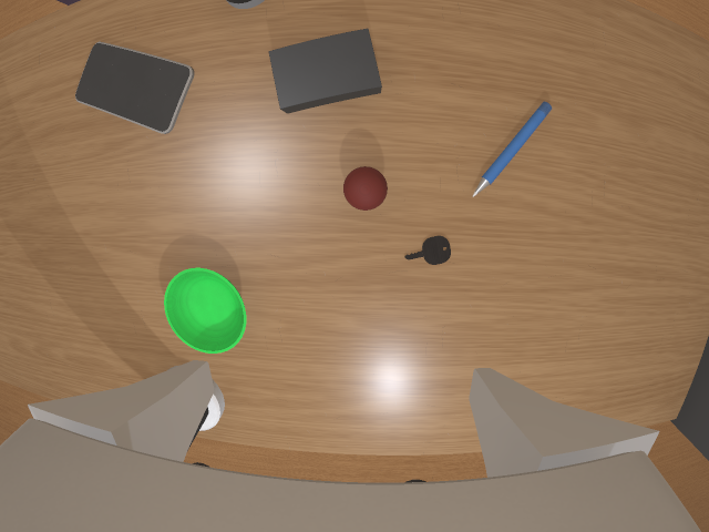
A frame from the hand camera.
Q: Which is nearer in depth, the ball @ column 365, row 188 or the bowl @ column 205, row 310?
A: ball
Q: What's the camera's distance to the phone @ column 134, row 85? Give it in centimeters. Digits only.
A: 31.1
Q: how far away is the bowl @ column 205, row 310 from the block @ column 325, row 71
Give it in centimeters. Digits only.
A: 27.4
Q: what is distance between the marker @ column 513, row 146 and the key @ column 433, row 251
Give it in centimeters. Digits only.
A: 13.0
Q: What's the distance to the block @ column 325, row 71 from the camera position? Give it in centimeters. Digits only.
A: 28.7
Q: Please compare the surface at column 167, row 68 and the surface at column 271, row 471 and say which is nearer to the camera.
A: surface at column 167, row 68
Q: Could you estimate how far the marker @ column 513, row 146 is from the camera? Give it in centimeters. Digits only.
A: 31.6
